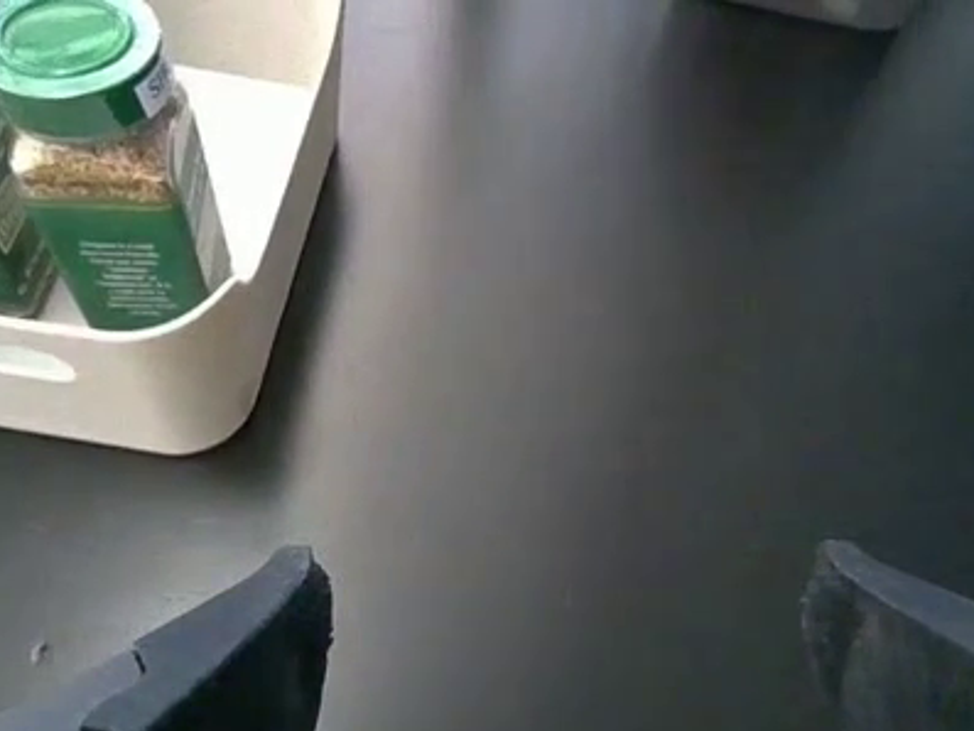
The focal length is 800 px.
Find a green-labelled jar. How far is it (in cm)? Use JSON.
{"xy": [69, 62], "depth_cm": 18.7}
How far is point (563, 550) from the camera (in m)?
0.273
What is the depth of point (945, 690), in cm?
7.7
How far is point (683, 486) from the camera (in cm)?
29.0
